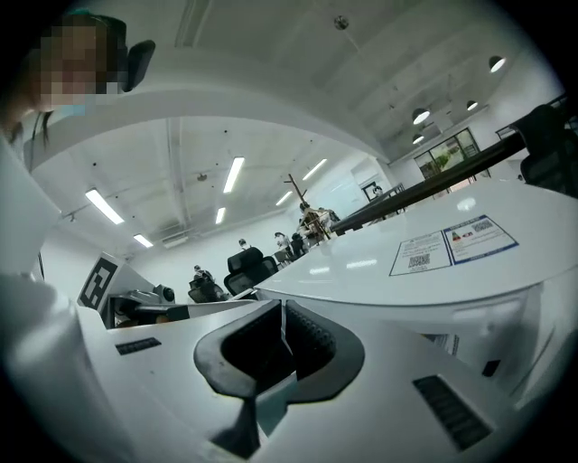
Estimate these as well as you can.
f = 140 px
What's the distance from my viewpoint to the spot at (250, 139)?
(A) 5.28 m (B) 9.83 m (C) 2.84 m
C

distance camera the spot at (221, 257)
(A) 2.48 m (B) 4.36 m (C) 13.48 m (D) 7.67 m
B

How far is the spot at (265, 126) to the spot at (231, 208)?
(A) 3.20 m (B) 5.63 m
A

